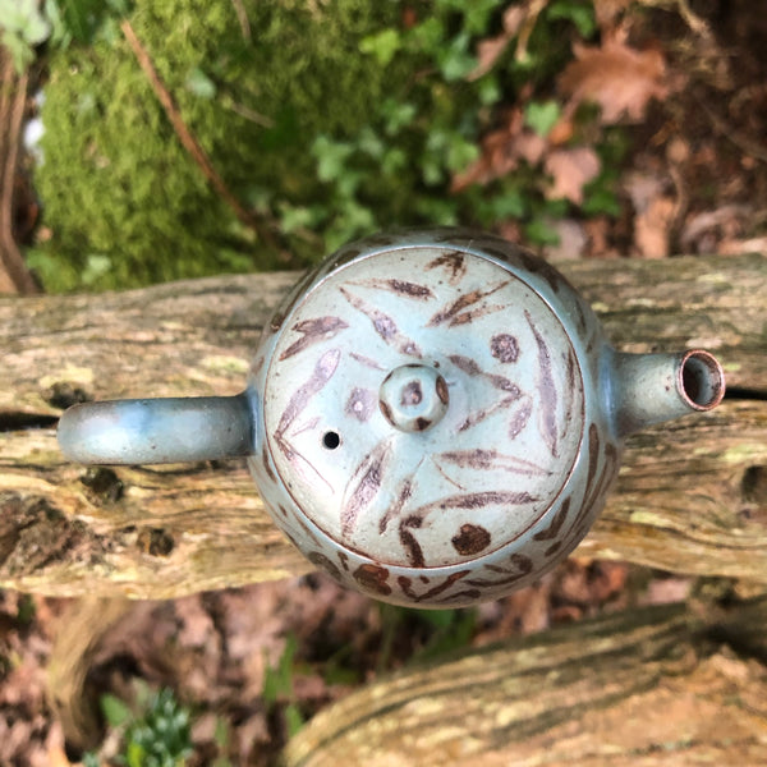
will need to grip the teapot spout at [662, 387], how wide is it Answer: 1.7 cm
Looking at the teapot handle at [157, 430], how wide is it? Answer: 1.5 cm
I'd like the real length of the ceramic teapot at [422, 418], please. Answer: 16.8 cm
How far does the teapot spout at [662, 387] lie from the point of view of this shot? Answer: 27.5 cm
